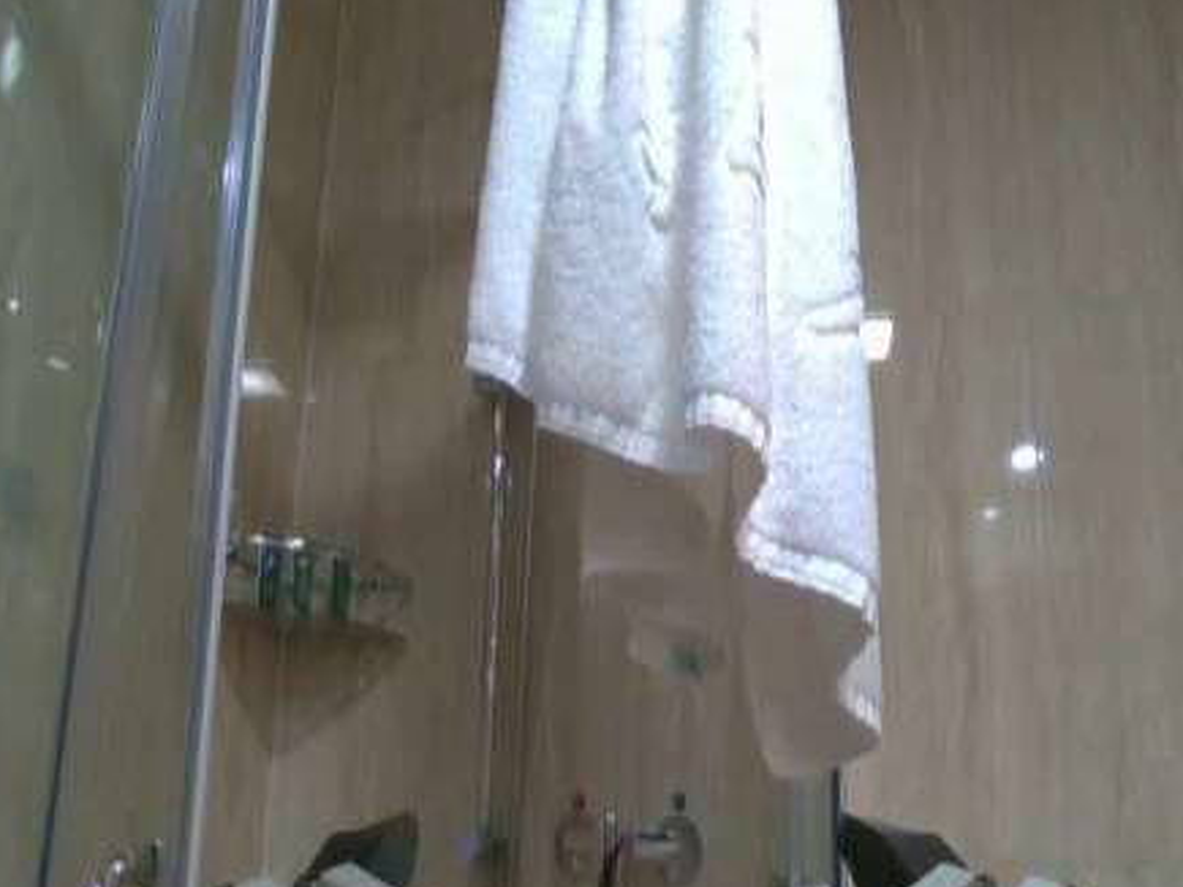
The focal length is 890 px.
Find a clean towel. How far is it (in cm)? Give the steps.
Location: (673, 232)
Edges: (470, 338), (861, 317)
Size in the image = √((861 - 470)² + (338 - 317)²) = 392 px
True size ≈ 26.6 cm
Depth = focal length · true size / size in the image = 890 · 26.6 / 392 = 60.4 cm
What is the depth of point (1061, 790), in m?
1.159
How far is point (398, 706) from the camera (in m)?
1.422
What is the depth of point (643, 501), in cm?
61.6
